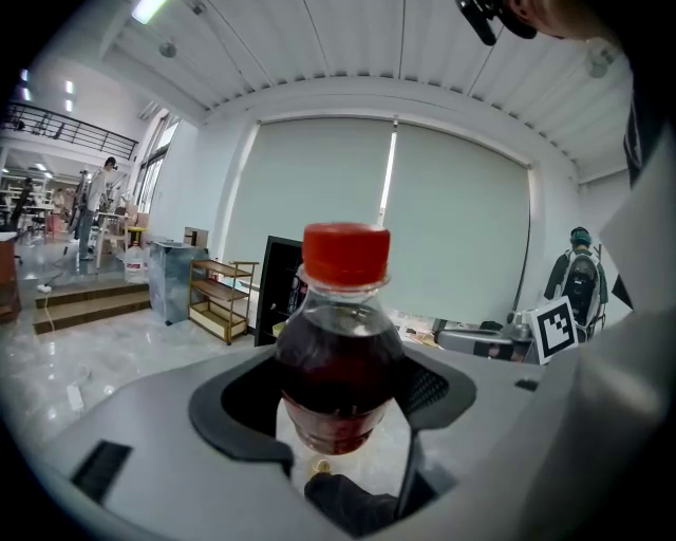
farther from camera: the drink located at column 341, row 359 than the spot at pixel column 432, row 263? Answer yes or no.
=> No
